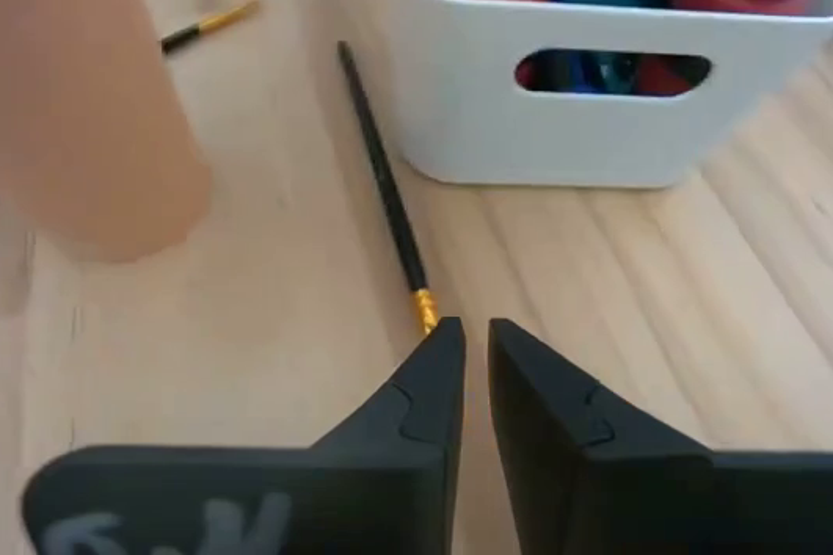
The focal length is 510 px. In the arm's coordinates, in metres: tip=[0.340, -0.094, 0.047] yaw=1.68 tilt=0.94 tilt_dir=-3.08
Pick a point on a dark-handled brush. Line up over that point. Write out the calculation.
Dark-handled brush: pixel (391, 206)
Going straight down, the gripper lands at: (455, 435)
Offset right in the image ≈ -0.024 m
Offset up in the image ≈ 0.081 m
Image right, in the arm's axes = (cos(yaw), sin(yaw)) = (cos(1.68), sin(1.68)) = (-0.109, 0.994)
Image up, in the arm's axes = (-sin(yaw), cos(yaw)) = (-0.994, -0.109)
Move = offset right × image right + offset up × image up = -0.024 × (-0.109, 0.994) + 0.081 × (-0.994, -0.109) = (-0.078, -0.033) m
Goal = tip + move = (0.340, -0.094) + (-0.078, -0.033) = (0.262, -0.127) m
Length of the move = √((-0.078)² + (-0.033)²) = 0.085 m
Lined up already (within 0.02 m)? 0.085 ≥ 0.02, so no
